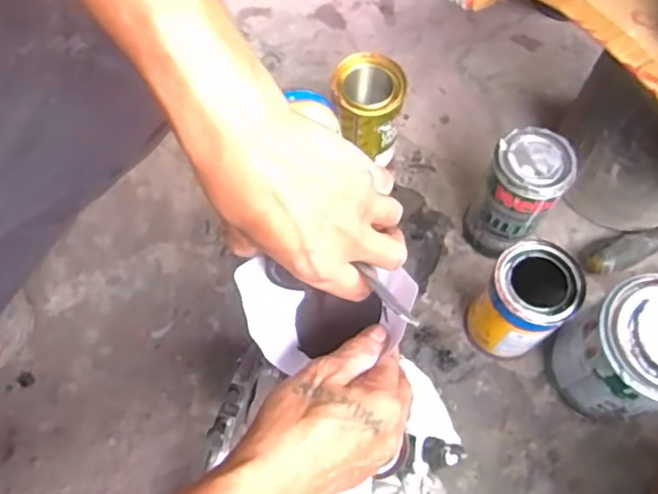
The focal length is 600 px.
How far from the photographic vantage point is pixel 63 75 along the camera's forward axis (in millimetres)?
411

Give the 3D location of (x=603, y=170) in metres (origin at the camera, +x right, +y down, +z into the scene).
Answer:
(0.271, -0.075, 0.598)

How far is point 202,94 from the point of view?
0.960 feet

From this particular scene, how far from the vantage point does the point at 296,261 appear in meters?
0.340

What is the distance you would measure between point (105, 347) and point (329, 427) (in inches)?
14.16

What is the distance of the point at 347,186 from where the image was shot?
345 mm

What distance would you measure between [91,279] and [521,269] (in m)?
0.444

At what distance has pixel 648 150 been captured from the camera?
54.9 centimetres

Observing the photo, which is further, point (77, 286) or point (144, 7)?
point (77, 286)

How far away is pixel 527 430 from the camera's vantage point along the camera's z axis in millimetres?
575

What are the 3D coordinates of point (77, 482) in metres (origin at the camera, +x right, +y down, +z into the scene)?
(-0.241, 0.225, 0.573)

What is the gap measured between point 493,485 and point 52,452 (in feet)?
1.393

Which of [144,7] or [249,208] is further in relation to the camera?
[249,208]

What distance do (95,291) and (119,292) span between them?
27 millimetres

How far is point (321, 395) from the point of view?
14.12 inches

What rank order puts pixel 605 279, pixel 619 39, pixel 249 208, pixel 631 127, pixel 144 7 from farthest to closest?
pixel 605 279, pixel 631 127, pixel 619 39, pixel 249 208, pixel 144 7

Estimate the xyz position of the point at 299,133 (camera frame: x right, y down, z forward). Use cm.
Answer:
(-1.6, -6.2, 32.9)

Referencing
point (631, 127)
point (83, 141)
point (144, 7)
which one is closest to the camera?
point (144, 7)

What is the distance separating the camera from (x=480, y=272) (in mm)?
641

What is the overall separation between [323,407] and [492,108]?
491mm

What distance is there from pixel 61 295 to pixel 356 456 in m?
0.424

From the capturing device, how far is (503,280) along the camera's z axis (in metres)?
0.504

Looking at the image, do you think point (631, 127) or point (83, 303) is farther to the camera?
point (83, 303)
